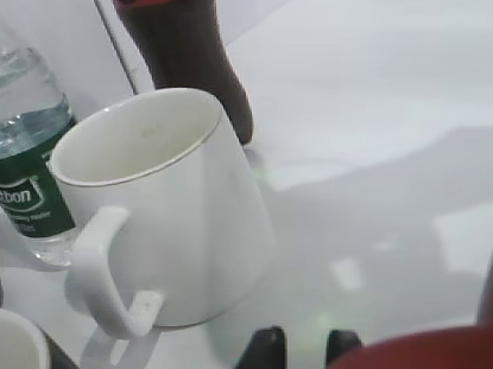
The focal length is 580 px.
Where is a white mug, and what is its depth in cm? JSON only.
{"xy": [166, 204], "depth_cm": 23.6}
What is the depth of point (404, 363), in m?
0.072
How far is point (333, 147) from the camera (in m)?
0.365
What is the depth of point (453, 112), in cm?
36.5
